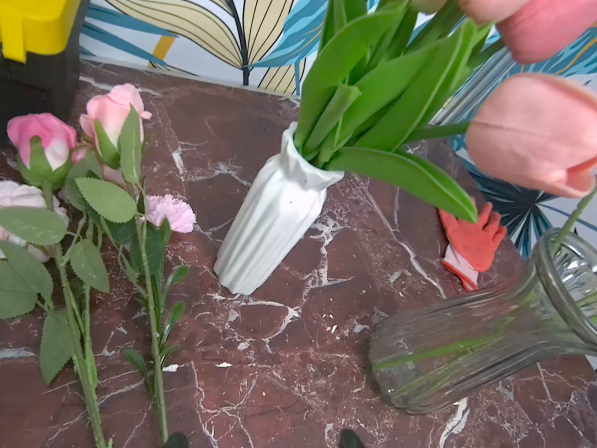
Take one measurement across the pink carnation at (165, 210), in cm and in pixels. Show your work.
Physical size ~ 5.0 cm
Endpoints: (147, 205), (195, 220)
Size in pixels = sqrt((195 - 147)**2 + (220 - 205)**2) = 50 px
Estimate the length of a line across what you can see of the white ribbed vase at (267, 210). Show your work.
Physical size ~ 5.7 cm
Endpoints: (246, 196), (304, 234)
Size in pixels = sqrt((304 - 246)**2 + (234 - 196)**2) = 69 px
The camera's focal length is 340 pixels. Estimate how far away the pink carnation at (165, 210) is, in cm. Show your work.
Distance = focal length * physical size / size in pixels = 340 * 5.0 / 50 = 34.0 cm
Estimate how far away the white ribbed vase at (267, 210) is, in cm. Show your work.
Distance = focal length * physical size / size in pixels = 340 * 5.7 / 69 = 28.1 cm
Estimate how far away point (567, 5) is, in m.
0.141
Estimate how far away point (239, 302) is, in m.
0.370
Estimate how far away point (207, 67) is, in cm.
55.8
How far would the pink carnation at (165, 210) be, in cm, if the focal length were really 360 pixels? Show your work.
Distance = focal length * physical size / size in pixels = 360 * 5.0 / 50 = 36.0 cm
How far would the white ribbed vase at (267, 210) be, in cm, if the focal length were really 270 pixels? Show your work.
Distance = focal length * physical size / size in pixels = 270 * 5.7 / 69 = 22.3 cm
